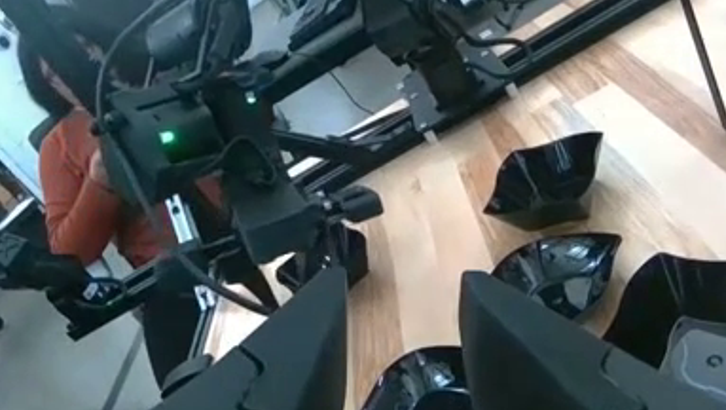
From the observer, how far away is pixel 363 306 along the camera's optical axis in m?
0.557

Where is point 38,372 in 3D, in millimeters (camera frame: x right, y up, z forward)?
(-1761, -909, 3279)

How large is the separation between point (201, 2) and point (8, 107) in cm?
430.0

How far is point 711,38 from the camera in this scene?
59.0cm

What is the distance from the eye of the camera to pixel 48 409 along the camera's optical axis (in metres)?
2.877

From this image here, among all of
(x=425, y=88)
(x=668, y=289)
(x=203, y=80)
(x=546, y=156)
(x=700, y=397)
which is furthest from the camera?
(x=425, y=88)

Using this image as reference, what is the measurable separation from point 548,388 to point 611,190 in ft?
1.507

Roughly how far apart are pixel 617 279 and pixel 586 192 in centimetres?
9.5

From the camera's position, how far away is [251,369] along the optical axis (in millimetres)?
69

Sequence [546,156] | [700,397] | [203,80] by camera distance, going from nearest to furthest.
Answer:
[700,397] → [203,80] → [546,156]

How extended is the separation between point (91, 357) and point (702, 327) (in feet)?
10.585

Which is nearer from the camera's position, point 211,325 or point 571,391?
point 571,391

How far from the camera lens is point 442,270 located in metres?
0.532

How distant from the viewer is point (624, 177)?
49.9cm

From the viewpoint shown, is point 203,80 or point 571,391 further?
point 203,80

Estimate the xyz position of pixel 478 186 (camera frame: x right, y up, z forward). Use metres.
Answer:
(0.113, 0.018, 0.609)

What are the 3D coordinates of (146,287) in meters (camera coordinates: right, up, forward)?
(-0.318, -0.121, 0.893)

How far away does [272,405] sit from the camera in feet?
0.201

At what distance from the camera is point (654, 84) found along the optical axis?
1.914 feet

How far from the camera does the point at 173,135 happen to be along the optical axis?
16.91 inches

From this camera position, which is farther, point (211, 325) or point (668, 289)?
point (211, 325)

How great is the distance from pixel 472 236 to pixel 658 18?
1.180 ft

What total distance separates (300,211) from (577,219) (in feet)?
0.708
